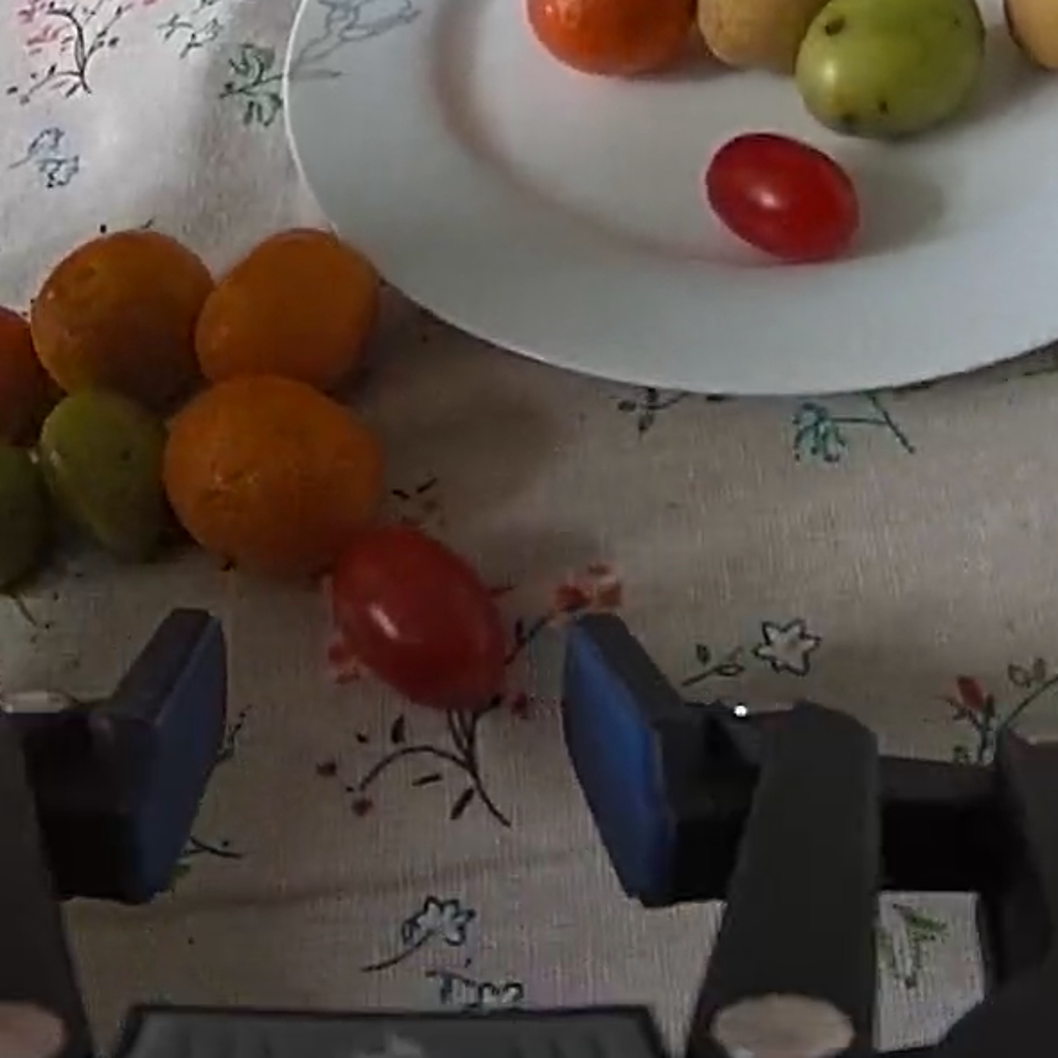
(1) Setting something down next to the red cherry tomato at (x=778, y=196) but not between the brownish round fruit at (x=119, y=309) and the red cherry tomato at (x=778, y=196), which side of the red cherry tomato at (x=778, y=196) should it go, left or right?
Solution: right
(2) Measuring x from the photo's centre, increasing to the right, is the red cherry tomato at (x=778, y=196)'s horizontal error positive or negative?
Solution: positive
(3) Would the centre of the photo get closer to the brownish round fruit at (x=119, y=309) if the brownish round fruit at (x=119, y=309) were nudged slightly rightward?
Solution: yes
